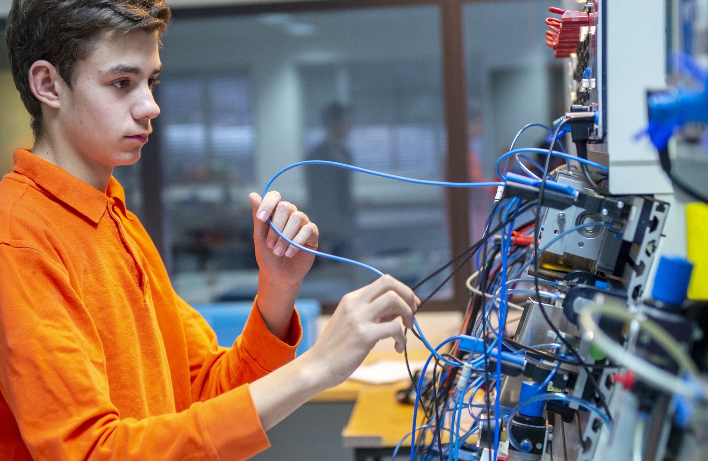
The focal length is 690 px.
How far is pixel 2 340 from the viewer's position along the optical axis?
88 centimetres

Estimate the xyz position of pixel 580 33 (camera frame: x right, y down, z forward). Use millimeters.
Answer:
(382, -333, 1171)

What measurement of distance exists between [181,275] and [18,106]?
46.5 inches

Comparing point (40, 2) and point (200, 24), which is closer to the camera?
point (40, 2)

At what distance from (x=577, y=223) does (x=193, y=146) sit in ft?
10.1

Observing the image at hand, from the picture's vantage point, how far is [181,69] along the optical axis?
370cm

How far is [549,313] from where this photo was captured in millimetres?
981

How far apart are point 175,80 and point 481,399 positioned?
101 inches

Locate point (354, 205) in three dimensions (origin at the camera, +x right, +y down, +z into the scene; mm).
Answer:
(4, -132, 3697)

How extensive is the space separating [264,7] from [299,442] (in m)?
2.13

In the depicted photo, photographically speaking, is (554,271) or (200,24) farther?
(200,24)

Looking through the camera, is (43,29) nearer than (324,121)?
Yes

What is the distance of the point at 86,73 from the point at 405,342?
2.08ft

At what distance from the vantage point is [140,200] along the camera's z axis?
3543 mm

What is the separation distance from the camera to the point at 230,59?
3689 mm

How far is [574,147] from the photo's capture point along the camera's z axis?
1325 millimetres

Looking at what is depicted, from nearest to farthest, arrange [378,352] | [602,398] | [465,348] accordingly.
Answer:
[602,398], [465,348], [378,352]

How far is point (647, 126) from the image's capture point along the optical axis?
701mm

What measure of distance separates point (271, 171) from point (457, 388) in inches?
108

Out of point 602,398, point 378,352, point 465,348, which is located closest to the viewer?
point 602,398

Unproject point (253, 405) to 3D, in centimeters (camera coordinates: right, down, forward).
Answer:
(-13, 22, 87)

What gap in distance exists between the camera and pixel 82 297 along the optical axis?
1.02 metres

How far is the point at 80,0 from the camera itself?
1045 millimetres
